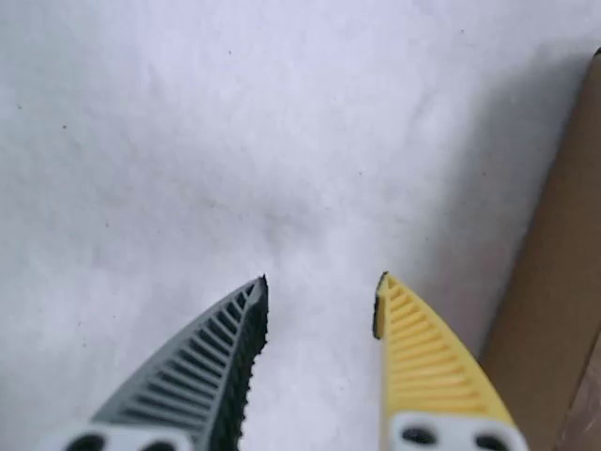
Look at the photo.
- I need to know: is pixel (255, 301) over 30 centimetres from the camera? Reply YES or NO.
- NO
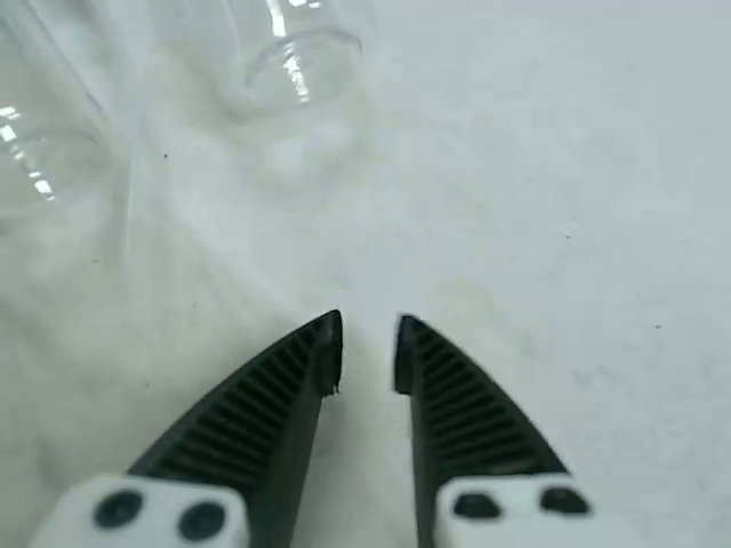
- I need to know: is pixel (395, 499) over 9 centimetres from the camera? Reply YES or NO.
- YES
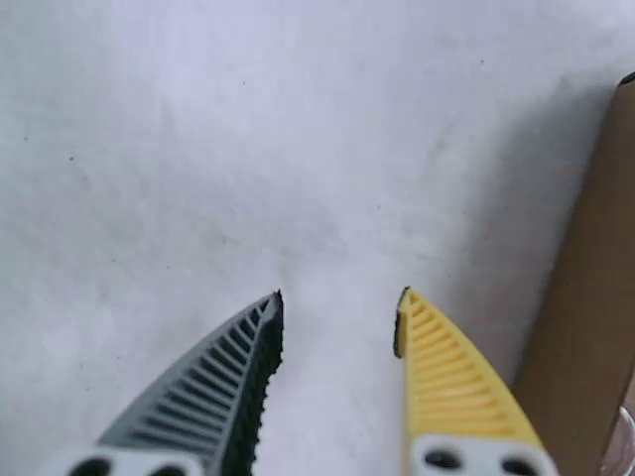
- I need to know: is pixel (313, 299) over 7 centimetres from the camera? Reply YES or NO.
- YES
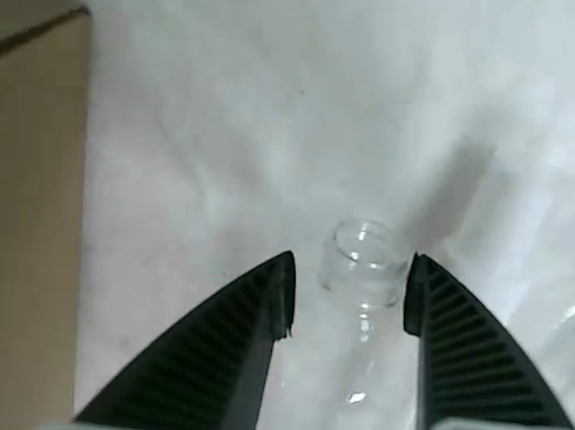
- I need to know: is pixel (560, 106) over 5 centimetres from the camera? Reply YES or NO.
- YES
